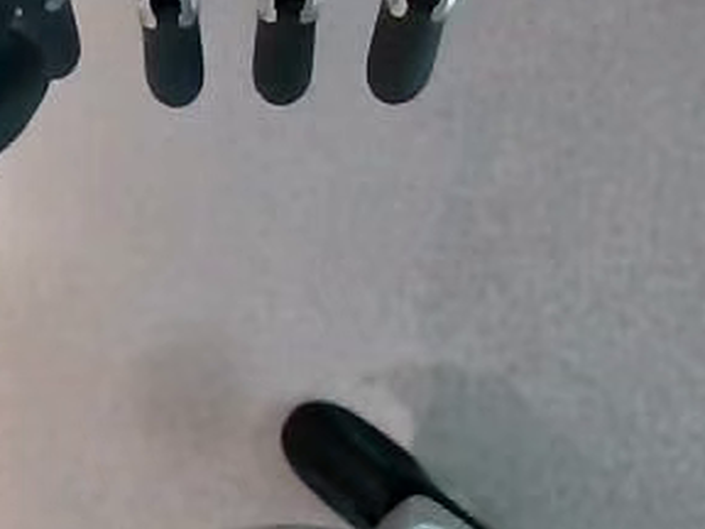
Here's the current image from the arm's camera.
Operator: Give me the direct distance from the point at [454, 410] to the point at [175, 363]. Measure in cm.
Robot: approx. 22.5 centimeters
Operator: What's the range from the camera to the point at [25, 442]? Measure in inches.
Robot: approx. 24.8 inches
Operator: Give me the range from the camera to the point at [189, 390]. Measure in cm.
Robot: approx. 62.8 centimeters
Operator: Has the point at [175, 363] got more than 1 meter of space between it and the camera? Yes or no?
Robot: no
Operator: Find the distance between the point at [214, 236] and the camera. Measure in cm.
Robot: approx. 65.7 centimeters
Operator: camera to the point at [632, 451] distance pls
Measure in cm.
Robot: approx. 59.4 centimeters
